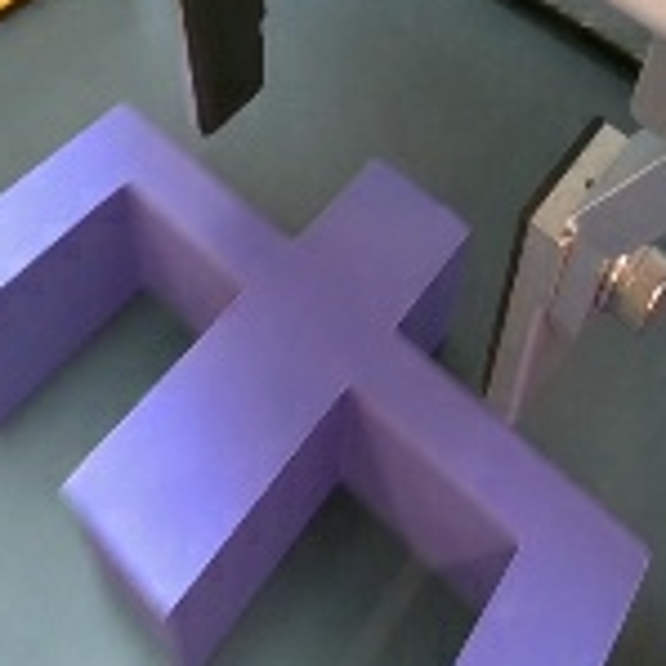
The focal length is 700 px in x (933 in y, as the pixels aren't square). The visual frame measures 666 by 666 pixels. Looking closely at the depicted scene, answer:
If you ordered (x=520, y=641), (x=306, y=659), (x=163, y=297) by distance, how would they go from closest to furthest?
(x=520, y=641) < (x=306, y=659) < (x=163, y=297)

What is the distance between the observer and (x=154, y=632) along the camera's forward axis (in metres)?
0.15

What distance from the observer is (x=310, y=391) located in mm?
148

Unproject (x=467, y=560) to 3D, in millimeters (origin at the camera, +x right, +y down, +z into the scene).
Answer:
(29, 37, 150)

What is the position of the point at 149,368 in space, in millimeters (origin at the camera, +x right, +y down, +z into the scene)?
(-49, 7, 186)

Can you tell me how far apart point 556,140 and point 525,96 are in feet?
0.06

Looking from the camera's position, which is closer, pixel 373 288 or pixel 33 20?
pixel 373 288

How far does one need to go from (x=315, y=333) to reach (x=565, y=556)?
63 millimetres

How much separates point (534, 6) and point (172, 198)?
0.567 feet

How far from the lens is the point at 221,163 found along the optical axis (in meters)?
0.23

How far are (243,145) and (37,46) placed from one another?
0.09 metres

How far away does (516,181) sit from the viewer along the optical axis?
23.0 cm

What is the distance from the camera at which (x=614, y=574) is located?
5.18 inches

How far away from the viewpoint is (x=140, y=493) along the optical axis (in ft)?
0.44

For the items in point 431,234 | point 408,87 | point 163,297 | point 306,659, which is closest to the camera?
point 306,659

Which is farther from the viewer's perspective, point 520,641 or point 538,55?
point 538,55

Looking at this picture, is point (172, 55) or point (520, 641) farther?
point (172, 55)

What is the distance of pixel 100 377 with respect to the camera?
184 millimetres

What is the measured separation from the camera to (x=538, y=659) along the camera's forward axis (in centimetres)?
12.3

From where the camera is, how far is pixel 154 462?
5.44 inches

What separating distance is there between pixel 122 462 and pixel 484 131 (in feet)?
0.52

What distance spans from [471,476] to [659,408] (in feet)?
0.25

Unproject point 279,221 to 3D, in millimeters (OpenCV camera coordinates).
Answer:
(-17, -26, 216)
